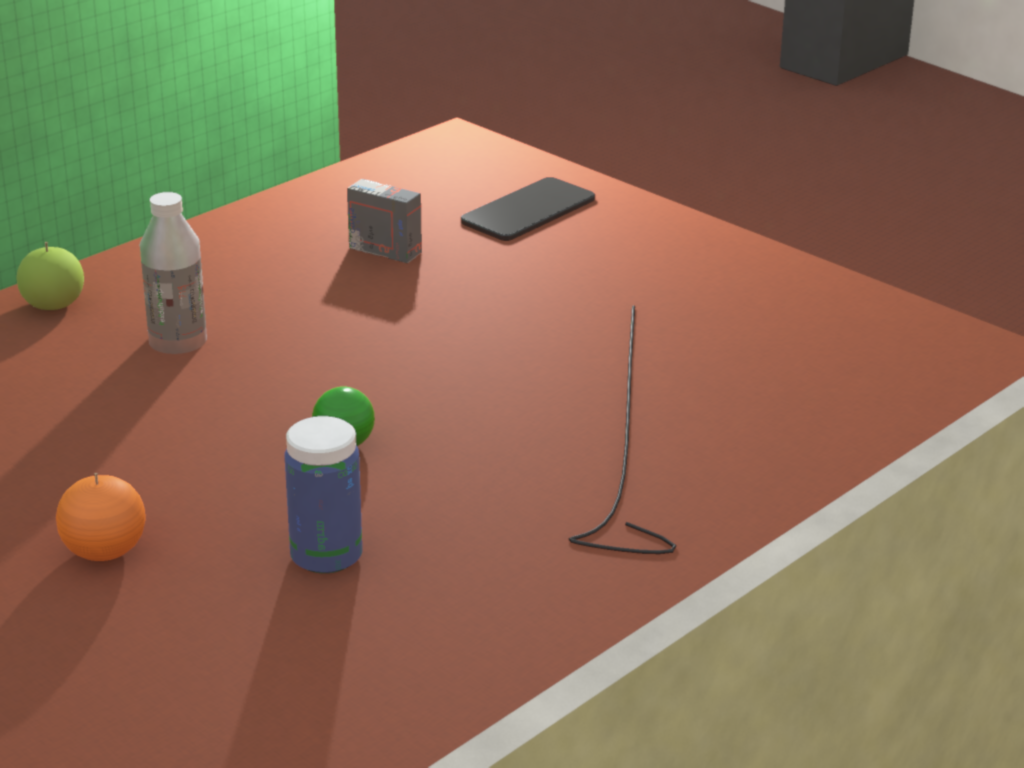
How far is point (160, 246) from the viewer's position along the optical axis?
6.286ft

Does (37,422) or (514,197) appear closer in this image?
(37,422)

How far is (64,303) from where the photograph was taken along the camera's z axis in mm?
2030

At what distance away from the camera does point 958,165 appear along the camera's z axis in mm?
3925

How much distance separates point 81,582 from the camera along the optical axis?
1634 mm

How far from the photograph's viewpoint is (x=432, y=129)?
247.3cm

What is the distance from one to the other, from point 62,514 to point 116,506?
4.6 cm

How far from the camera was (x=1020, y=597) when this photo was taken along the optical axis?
4.360 feet

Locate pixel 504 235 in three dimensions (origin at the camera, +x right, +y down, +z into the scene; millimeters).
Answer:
(-8, -164, 2194)

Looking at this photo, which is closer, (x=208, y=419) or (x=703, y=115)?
(x=208, y=419)

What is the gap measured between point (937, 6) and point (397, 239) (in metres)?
2.537

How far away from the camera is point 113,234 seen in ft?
8.150

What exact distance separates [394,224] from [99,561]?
61.1cm

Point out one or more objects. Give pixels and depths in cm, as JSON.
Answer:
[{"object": "bottle", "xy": [172, 279], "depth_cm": 192.9}, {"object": "jar", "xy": [323, 494], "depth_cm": 160.1}]

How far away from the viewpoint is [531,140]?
4017 mm

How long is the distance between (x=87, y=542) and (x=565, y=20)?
10.511 feet

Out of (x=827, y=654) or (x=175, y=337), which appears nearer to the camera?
(x=827, y=654)

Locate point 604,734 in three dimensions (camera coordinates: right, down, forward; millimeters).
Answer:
(46, 176, 997)
